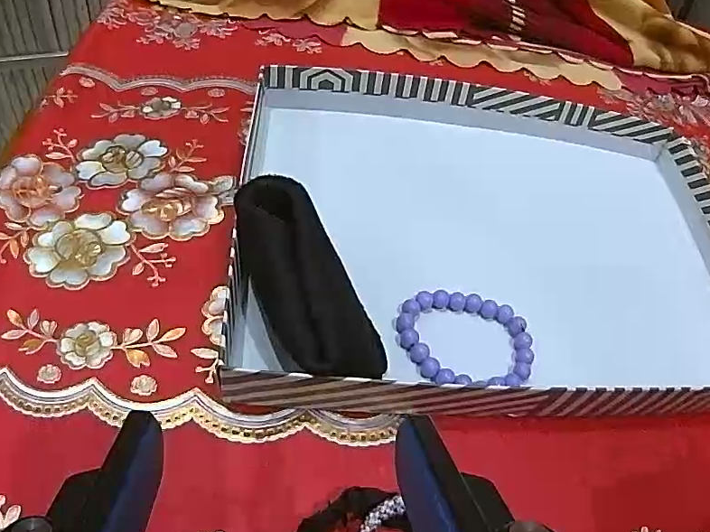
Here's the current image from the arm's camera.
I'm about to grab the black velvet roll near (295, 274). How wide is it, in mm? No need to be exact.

41

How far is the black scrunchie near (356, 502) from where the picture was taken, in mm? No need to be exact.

216

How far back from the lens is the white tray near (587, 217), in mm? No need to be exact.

330

